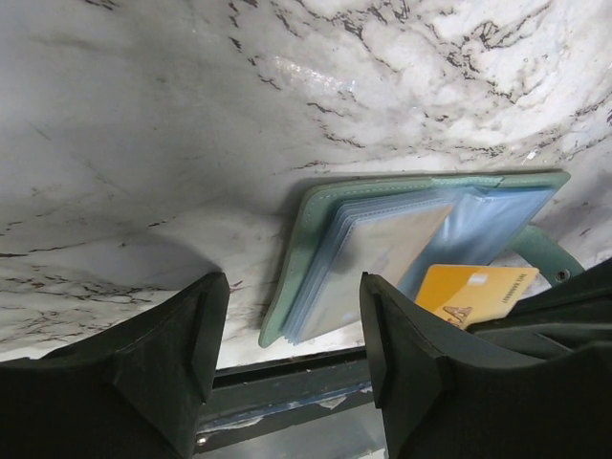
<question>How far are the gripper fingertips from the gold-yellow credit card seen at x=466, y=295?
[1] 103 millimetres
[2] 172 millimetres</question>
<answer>[1]</answer>
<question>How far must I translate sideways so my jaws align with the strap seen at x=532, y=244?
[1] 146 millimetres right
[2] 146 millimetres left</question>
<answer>[1]</answer>
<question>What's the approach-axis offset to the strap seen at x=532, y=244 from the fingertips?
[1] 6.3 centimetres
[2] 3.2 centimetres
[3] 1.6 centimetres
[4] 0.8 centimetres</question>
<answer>[1]</answer>
